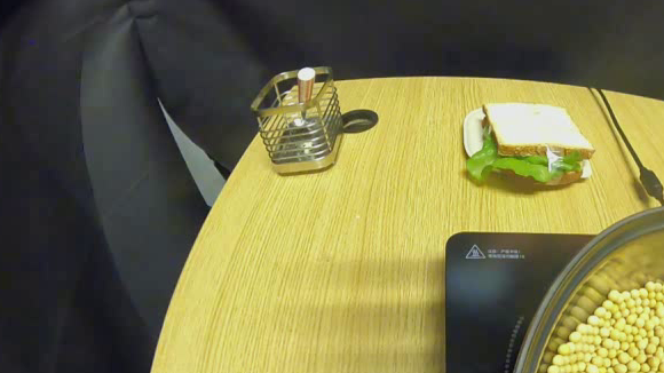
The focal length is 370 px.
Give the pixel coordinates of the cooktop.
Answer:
[489,302]

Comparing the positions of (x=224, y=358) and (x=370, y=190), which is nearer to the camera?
(x=224, y=358)

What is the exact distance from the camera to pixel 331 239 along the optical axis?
0.33 m

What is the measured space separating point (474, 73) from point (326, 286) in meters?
0.50

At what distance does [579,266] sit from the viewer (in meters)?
0.13

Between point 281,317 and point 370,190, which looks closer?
point 281,317

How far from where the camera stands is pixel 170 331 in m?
0.30

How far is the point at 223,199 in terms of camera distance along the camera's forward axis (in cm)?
42.4

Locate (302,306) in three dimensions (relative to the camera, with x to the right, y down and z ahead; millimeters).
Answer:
(-28, 107, 285)

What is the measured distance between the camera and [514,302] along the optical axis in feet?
0.59

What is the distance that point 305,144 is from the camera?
0.41 m

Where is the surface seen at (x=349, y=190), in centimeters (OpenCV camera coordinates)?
(1.8, 0.5, 37.9)

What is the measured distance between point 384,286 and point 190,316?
0.611ft

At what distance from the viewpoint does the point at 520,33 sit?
0.50m

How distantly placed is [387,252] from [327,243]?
5.7 cm

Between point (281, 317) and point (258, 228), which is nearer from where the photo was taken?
point (281, 317)

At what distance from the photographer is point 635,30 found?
0.38 m

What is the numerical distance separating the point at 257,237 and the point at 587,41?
0.57 m
